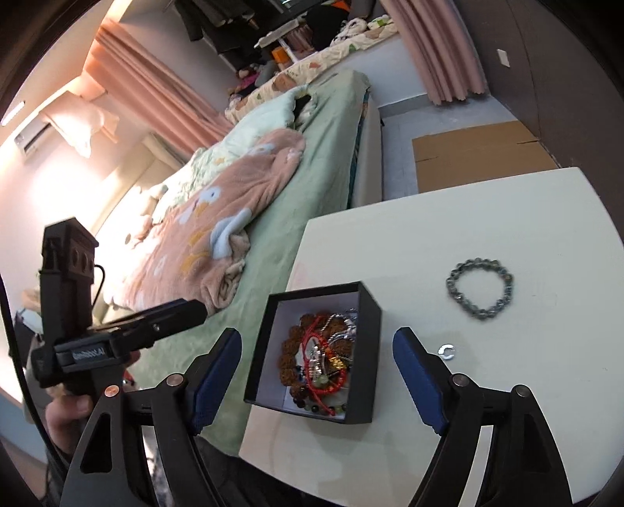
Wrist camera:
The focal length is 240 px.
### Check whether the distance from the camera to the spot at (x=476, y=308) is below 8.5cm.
Nope.

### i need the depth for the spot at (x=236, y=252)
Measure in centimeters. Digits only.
44.6

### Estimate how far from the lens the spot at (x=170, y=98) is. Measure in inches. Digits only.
51.9

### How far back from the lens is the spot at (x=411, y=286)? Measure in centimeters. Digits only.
23.2

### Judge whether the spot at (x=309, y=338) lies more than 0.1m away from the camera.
Yep.

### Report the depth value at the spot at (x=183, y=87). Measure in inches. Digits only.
51.8

